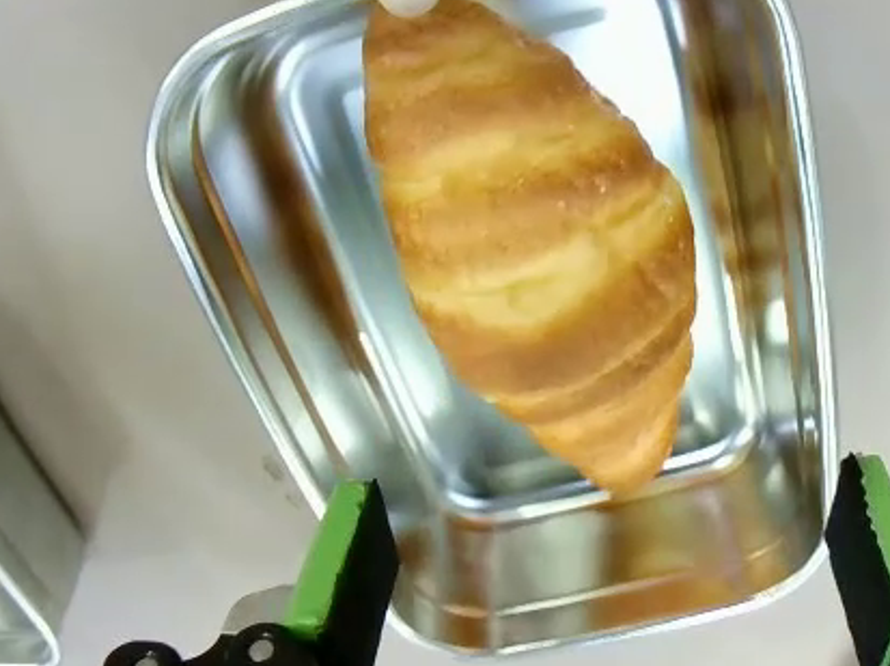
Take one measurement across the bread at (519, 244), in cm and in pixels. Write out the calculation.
True span ≈ 6.4 cm
Edge pixels: (406, 276), (684, 200)
Span in pixels = √((684 − 406)² + (276 − 200)²) = 288 px
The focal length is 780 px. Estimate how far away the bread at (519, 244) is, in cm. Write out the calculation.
Distance from the camera = focal length × true span ÷ span in pixels = 780 × 6.4 ÷ 288 = 17.3 cm
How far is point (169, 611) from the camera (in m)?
0.283
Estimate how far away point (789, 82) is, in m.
0.140
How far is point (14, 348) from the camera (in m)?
0.221
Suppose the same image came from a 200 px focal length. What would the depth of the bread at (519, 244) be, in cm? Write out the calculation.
Distance from the camera = focal length × true span ÷ span in pixels = 200 × 6.4 ÷ 288 = 4.4 cm
